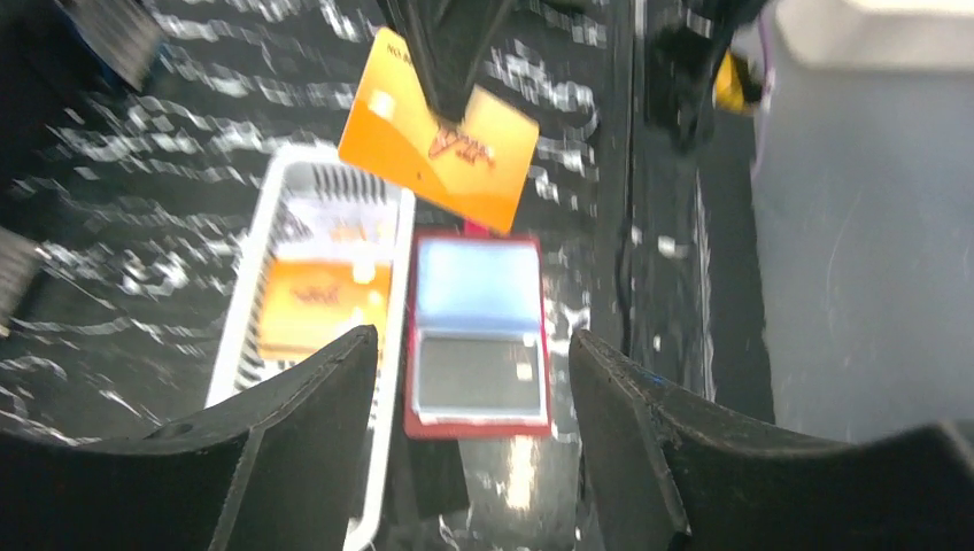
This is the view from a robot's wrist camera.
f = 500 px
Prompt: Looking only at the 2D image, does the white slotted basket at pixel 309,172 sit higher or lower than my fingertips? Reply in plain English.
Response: In the 2D image, the white slotted basket at pixel 309,172 appears higher than the fingertips.

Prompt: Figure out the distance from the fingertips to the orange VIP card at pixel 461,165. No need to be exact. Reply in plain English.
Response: Distance from the fingertips to the orange VIP card at pixel 461,165: 9 cm.

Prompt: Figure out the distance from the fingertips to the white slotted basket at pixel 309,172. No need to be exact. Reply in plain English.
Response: Distance from the fingertips to the white slotted basket at pixel 309,172: 28 cm.

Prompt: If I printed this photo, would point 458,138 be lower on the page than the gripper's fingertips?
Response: No.

